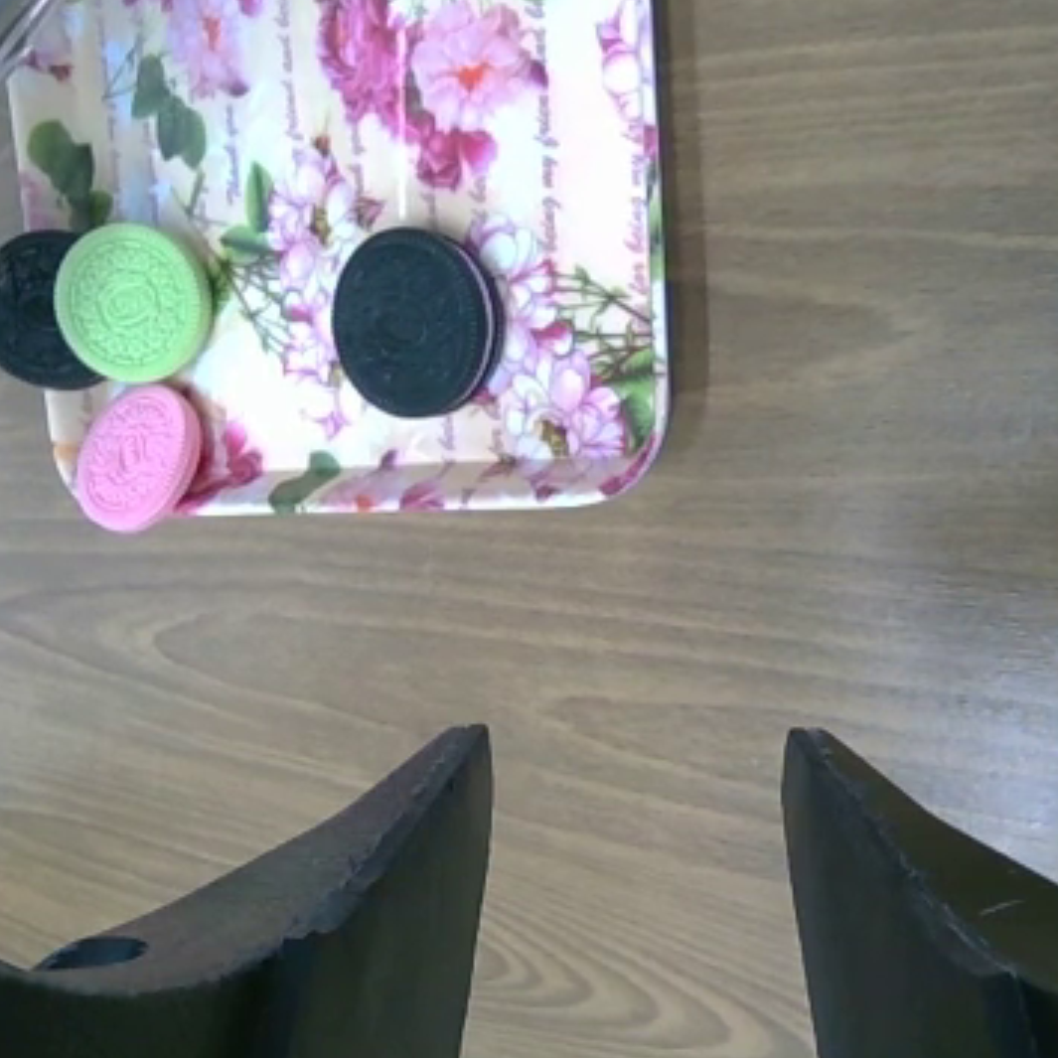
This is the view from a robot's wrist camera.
Split the photo with one vertical cut so the green round cookie near x=132, y=290 and the black round cookie near x=418, y=311 land in different parts: is the green round cookie near x=132, y=290 in the right or left part? left
If the pink round cookie near x=138, y=460 were shoved to the left across the picture, would it head toward the edge or the middle? the edge
To look directly at the pink round cookie near x=138, y=460, should a person facing the camera head-on turn right or left? right
If only the left half of the picture were kept, would the green round cookie near x=132, y=290 be cropped out? no
